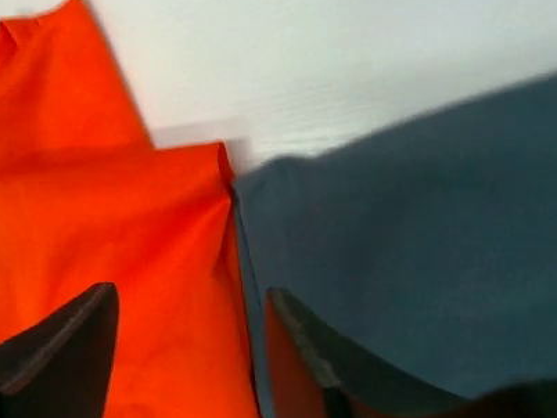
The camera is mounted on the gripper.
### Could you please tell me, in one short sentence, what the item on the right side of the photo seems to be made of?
It seems to be made of soft fabric.

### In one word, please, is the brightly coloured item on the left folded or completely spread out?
Folded

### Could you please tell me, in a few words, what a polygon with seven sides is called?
A heptagon

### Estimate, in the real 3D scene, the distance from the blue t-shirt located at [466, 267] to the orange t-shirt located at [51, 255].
7.3 in

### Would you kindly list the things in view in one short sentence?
There is an orange cloth and a blue-grey cloth on a white surface, with dark gripper fingers at the bottom edge.

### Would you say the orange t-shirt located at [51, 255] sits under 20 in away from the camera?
yes

